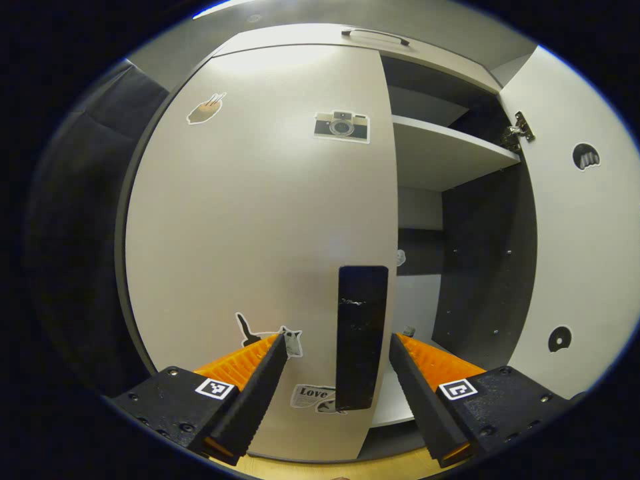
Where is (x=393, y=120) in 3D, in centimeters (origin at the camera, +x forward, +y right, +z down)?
(17.2, 7.0, -13.7)

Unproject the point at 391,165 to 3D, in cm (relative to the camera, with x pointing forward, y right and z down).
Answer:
(15.8, 5.7, -7.0)

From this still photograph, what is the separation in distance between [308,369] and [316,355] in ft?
0.059

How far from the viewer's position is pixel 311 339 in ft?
0.485

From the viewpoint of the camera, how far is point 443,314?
40.9cm

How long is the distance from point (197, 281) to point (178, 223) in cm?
5.5

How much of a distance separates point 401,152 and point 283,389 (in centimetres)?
34.4

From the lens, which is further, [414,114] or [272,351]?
[414,114]

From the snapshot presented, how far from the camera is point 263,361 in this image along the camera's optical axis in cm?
10.5

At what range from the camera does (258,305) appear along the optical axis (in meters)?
0.148

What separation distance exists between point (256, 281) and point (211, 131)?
15.8cm

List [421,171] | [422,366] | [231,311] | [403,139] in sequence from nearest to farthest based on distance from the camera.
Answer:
[422,366], [231,311], [403,139], [421,171]

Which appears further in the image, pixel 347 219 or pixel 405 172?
pixel 405 172

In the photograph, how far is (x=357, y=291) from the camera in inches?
4.55

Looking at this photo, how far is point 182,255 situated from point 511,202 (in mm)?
421

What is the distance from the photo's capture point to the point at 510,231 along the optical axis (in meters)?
0.232

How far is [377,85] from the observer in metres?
0.165

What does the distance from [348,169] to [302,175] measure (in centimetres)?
3.6

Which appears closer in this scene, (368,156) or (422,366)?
(422,366)

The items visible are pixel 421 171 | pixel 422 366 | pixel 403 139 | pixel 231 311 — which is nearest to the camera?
pixel 422 366

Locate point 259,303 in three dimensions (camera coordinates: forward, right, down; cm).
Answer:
(14.8, -4.6, 5.3)

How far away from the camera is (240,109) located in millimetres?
158

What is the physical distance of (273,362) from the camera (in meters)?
0.114
